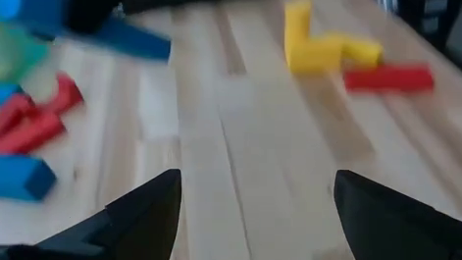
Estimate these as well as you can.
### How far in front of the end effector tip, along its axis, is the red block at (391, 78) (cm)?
Roughly 24.2 cm.

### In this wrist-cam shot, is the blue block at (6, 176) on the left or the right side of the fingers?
left

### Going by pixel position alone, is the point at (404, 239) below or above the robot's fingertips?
The point at (404, 239) appears below the robot's fingertips in the image.

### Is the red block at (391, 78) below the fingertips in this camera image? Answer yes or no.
No.

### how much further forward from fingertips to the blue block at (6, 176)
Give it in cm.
I'd say 14.1 cm.

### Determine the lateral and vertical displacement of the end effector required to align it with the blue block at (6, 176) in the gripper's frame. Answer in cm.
Move 20.1 cm left and 7.2 cm down.

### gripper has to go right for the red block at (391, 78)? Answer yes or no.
yes

